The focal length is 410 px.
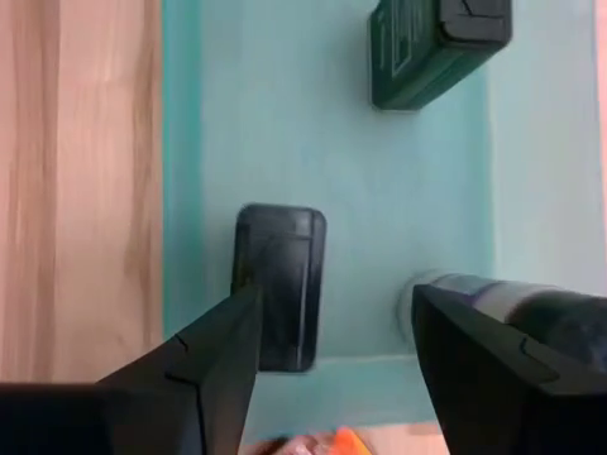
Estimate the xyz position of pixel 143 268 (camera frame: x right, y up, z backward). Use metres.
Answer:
(-0.083, -0.021, -0.211)

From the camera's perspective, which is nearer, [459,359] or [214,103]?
[459,359]

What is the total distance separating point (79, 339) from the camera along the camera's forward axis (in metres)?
0.206

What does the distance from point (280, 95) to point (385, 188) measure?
0.256 ft

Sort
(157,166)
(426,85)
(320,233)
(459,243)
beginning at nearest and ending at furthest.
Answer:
(320,233) < (426,85) < (157,166) < (459,243)

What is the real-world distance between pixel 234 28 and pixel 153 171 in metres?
0.090

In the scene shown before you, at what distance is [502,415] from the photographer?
0.218 feet

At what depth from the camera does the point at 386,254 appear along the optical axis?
0.756 feet

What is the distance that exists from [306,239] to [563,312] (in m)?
0.083

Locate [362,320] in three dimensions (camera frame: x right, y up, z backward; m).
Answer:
(0.032, -0.052, -0.227)

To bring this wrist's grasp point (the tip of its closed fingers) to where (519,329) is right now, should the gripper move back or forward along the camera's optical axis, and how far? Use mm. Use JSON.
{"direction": "forward", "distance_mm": 25}

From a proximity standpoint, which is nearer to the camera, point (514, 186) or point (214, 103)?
point (214, 103)

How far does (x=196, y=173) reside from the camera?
21.7 centimetres

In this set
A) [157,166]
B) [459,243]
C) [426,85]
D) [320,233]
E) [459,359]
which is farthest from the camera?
[459,243]

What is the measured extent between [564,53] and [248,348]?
0.273m

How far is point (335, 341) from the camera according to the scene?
0.225 m

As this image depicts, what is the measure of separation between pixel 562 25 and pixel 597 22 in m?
0.025

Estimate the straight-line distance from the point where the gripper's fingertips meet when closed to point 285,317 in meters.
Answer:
0.036

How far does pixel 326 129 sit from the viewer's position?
228mm

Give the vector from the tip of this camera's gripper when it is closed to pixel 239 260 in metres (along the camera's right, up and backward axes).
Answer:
(-0.031, 0.008, -0.031)

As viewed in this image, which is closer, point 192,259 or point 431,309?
point 431,309

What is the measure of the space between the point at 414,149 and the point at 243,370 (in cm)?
18.6

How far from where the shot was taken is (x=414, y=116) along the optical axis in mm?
236

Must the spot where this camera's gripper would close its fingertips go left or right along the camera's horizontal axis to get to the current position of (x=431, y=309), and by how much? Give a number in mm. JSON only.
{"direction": "right", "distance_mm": 19}

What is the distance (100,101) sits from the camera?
0.211m

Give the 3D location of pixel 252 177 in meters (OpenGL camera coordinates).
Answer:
(-0.028, 0.027, -0.221)

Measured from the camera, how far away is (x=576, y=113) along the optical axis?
0.251m
